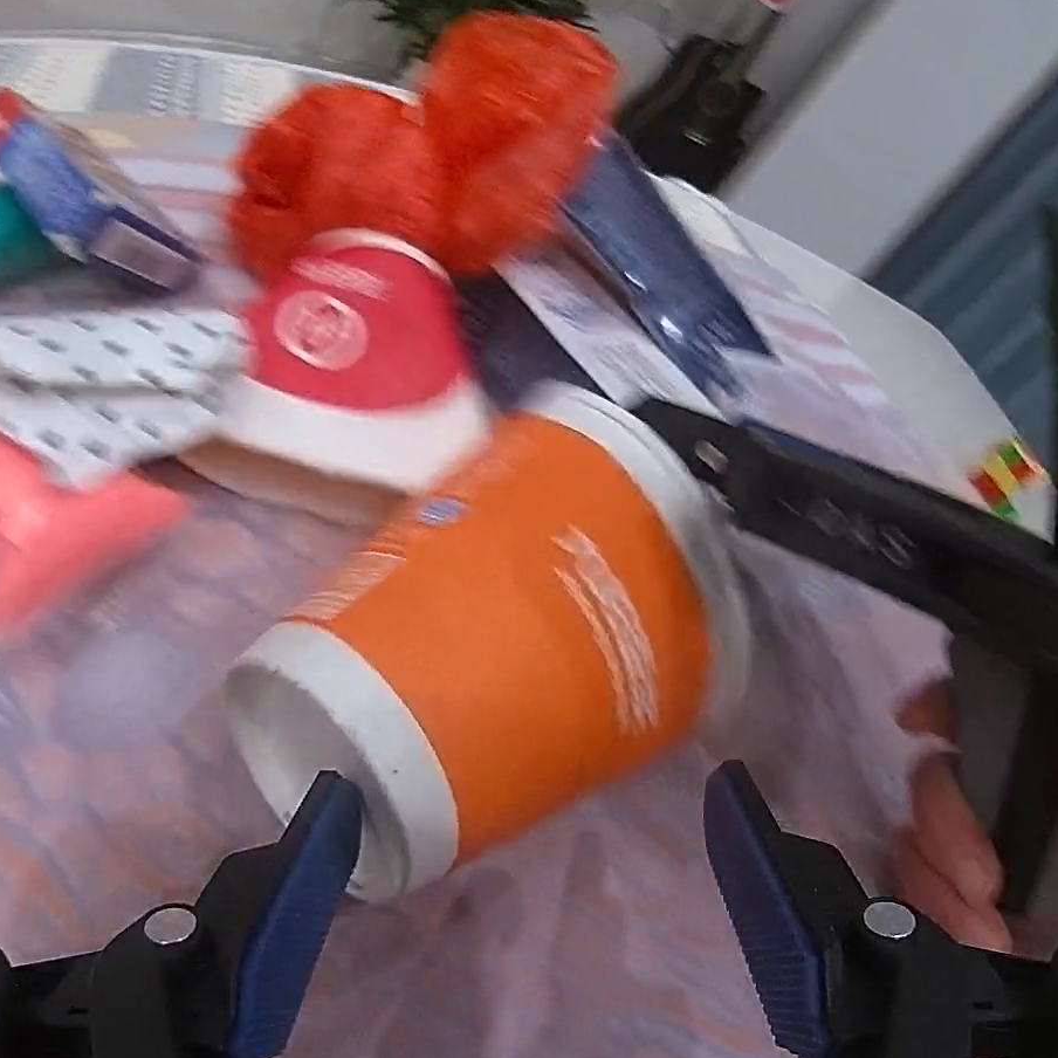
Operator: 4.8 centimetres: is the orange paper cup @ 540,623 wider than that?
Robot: yes
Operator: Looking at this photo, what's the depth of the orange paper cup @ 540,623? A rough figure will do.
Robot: ~13 centimetres
